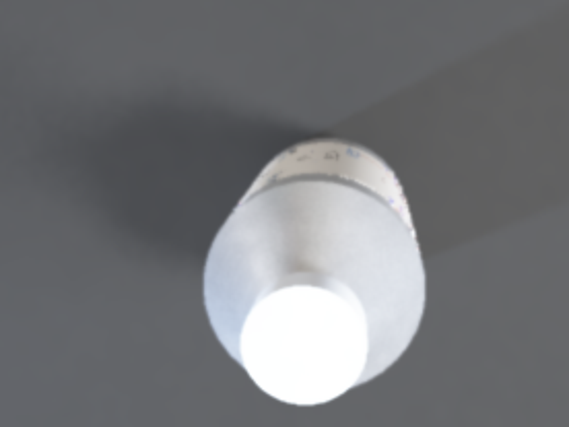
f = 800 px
[request] Tell me how far into the scene the spot at [62, 135] sits, measured from the camera. A rough figure will do. Write numbers in words.
[reply] Thirty-four centimetres
[request] what depth is the bottle near [316, 273] at
A rough figure will do. Write numbers in words.
[reply] Twenty centimetres
[request] what is distance of the spot at [337, 122] to the camera
A rough figure will do. Write numbers in words.
[reply] Thirty-two centimetres
[request] So is the spot at [19, 3] further from the camera than 59 centimetres, would you say?
[reply] No
[request] Find the depth of the spot at [194, 374]. A rough figure will do. Write numbers in words.
[reply] Thirty-five centimetres
[request] What is the Euclidean distance between the bottle near [316, 273] and the spot at [149, 108]? A rough figure will do. Write numbers in words.
[reply] Fifteen centimetres
